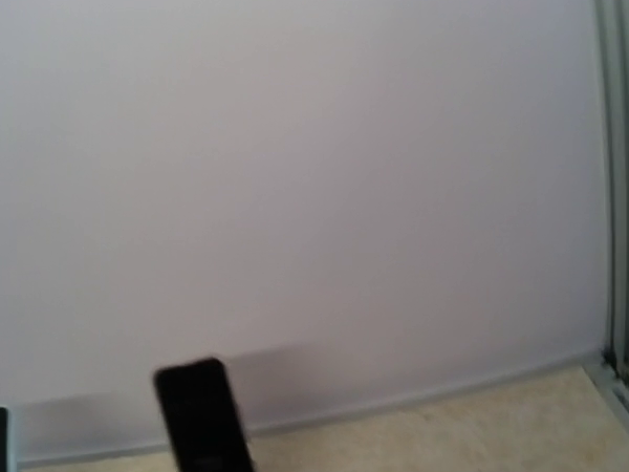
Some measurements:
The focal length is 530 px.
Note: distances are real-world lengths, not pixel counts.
distance from point <33, 384> to point <533, 220> is roughly 65.5 centimeters
distance from point <244, 279> to point <44, 267> is roughly 23.8 centimeters
From the viewpoint of this photo, point <325, 354> is 62.6 centimeters away.
The direct distance between point <285, 14> and point <325, 354> works out to 38.0 centimeters.
Relative to the camera, point <33, 384> sits at a depth of 64.4 centimeters.
Of point <244, 279> and point <285, 14>, the camera is farther from point <244, 279>.
